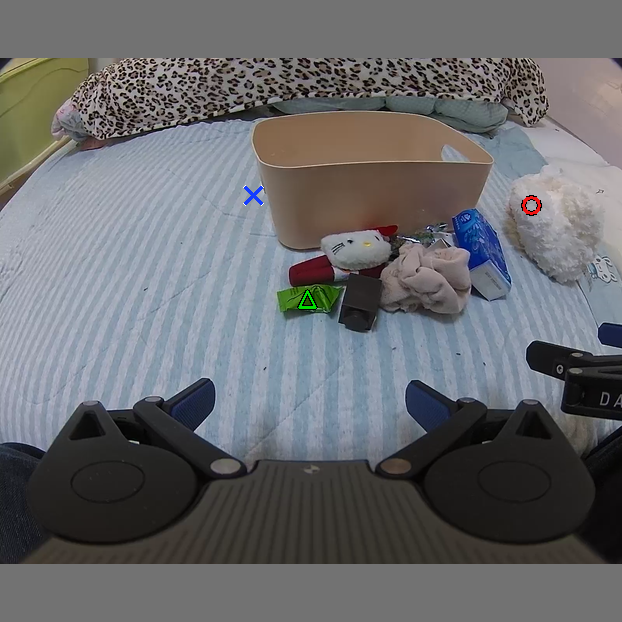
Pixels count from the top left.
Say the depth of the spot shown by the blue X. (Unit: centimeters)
approx. 40.3 centimeters

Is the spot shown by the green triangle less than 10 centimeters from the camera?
no

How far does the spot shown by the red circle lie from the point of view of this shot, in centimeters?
approx. 27.7 centimeters

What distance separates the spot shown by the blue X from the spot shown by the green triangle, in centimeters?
approx. 22.6 centimeters

